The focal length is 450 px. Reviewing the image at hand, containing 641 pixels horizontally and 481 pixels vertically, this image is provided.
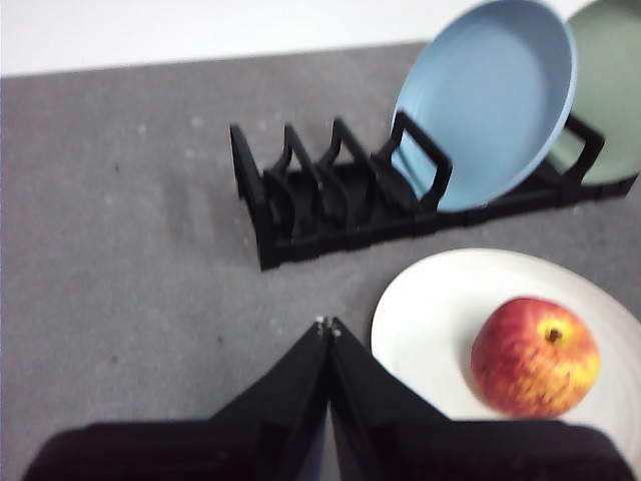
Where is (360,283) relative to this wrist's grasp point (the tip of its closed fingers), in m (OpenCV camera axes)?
(0.027, 0.006, 0.269)

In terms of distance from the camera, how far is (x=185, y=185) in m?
0.479

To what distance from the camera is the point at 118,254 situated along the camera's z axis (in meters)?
0.402

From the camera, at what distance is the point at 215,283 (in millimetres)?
384

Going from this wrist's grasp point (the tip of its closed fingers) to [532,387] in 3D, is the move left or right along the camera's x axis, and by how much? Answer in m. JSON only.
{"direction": "right", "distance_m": 0.122}

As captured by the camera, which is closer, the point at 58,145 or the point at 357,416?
the point at 357,416

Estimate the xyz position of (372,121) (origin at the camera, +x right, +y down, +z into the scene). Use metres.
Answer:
(0.058, -0.158, 0.599)

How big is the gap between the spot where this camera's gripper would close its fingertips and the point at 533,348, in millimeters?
199

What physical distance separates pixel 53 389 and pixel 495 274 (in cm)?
34.2

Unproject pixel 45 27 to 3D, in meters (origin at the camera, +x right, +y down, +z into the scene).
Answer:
(-0.390, -0.295, 0.627)

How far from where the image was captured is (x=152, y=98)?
2.014 feet

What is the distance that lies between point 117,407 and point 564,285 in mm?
346

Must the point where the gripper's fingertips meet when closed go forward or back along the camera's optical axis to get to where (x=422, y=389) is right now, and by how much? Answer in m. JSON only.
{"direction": "forward", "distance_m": 0.190}

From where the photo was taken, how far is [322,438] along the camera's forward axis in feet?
0.364

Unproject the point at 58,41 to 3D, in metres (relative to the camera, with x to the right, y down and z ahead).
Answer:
(-0.380, -0.282, 0.644)

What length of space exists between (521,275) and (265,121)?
36.5 cm

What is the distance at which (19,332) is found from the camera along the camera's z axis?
1.112 feet

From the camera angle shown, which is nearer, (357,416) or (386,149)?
(357,416)

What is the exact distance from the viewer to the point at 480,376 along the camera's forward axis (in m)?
0.304

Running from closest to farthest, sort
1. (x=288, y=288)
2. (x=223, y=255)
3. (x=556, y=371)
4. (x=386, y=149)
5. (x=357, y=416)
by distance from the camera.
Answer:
(x=357, y=416)
(x=556, y=371)
(x=288, y=288)
(x=223, y=255)
(x=386, y=149)

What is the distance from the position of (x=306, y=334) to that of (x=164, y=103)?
1.872 ft

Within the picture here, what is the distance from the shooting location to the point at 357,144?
0.411 metres

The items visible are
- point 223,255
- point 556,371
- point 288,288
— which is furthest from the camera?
point 223,255

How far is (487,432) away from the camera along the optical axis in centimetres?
5.5

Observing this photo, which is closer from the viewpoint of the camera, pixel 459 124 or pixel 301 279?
pixel 301 279

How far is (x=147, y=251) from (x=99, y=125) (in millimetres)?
242

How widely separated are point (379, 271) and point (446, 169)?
10.6 centimetres
